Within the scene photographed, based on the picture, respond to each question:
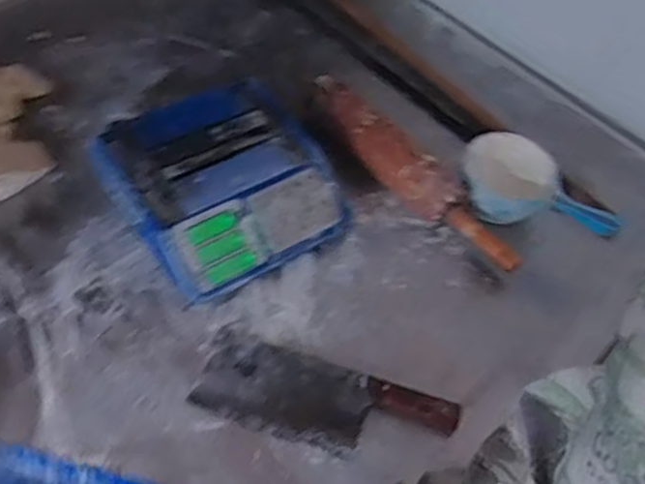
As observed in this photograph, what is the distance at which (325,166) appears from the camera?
3.125 ft

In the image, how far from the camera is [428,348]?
2.929 ft

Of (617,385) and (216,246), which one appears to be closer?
(617,385)

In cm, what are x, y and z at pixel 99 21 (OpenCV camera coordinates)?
(-36.5, -36.0, 113.1)

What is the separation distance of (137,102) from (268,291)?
0.409 meters

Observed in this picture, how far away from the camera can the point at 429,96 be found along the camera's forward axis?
1111 mm

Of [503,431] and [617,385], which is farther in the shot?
[503,431]

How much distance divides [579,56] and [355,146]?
31.9 centimetres

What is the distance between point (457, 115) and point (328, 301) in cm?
39.4

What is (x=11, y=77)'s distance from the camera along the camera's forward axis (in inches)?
38.12

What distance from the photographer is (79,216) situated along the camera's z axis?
37.09 inches

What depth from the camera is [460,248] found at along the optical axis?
96.8cm

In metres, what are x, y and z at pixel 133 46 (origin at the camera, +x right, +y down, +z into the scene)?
(-0.300, -0.310, 1.102)

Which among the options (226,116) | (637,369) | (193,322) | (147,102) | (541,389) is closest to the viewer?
(637,369)

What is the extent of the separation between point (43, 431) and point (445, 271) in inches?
21.49

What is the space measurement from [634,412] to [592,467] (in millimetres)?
45

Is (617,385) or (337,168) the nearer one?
(617,385)

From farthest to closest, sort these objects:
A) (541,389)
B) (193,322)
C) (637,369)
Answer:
1. (193,322)
2. (541,389)
3. (637,369)

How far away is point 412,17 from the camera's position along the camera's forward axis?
47.24 inches

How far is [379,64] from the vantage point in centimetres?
112.0

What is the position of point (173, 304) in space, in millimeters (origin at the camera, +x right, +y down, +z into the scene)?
(-186, 78, 868)

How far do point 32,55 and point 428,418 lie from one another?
0.824m

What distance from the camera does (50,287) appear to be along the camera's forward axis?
872mm
